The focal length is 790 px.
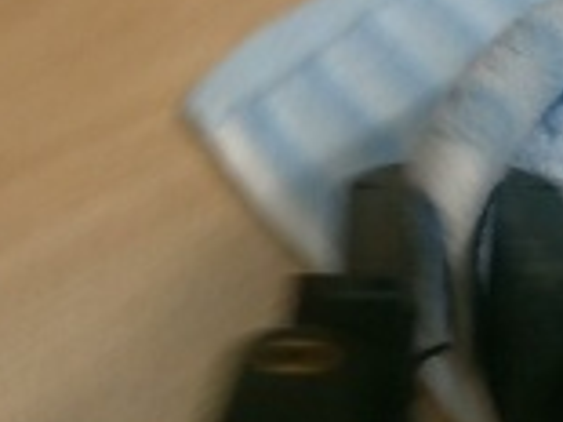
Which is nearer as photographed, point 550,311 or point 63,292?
point 550,311

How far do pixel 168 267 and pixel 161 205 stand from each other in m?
0.02

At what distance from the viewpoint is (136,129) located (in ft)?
0.65

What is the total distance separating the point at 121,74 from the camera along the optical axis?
205mm

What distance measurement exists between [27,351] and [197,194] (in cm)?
5.1

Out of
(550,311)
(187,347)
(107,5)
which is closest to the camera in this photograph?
(550,311)

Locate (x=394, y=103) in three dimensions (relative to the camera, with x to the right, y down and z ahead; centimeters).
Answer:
(2.8, -2.6, 19.1)

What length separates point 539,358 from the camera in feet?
0.25

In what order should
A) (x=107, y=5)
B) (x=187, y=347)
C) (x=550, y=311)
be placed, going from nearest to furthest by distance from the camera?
(x=550, y=311) → (x=187, y=347) → (x=107, y=5)

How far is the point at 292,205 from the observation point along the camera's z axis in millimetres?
183

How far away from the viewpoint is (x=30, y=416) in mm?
172

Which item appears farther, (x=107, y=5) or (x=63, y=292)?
(x=107, y=5)

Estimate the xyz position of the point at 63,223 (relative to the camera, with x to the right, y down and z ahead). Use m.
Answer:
(-0.050, 0.003, 0.190)

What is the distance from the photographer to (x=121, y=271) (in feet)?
0.60

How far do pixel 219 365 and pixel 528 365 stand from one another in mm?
104

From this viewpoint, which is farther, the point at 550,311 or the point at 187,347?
the point at 187,347

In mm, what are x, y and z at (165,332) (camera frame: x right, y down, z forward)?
(-25, 27, 177)

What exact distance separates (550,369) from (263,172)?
0.391 feet

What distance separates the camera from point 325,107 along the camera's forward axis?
0.633ft

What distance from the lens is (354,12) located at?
20.4cm

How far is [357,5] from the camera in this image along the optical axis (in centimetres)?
20.5

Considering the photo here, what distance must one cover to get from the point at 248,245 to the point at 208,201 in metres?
0.01

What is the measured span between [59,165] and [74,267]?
27mm
